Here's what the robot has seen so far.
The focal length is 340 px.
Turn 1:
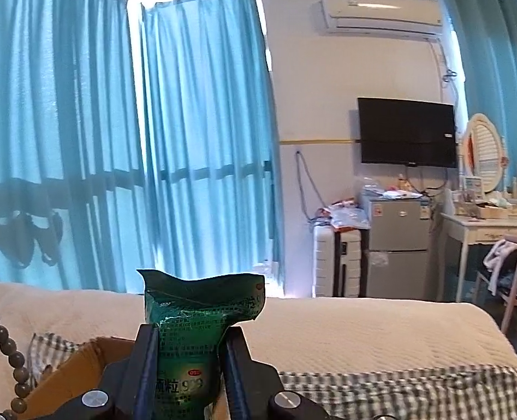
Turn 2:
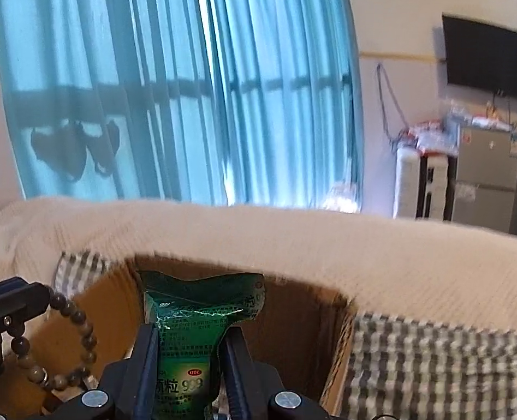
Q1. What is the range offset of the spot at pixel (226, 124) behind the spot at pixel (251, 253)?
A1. 5.8 ft

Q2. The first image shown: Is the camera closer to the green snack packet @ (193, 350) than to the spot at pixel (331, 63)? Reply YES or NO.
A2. YES

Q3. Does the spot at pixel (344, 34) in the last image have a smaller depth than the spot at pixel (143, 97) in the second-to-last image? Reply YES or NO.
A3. YES

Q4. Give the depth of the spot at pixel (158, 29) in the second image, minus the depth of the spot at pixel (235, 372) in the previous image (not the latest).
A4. 4.6 ft

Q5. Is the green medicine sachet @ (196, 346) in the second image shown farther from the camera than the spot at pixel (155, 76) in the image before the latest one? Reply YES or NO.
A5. NO

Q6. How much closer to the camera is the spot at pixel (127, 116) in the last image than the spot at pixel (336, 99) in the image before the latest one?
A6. 2.8 ft

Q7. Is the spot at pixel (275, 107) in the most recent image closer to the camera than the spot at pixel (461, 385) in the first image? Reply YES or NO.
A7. NO

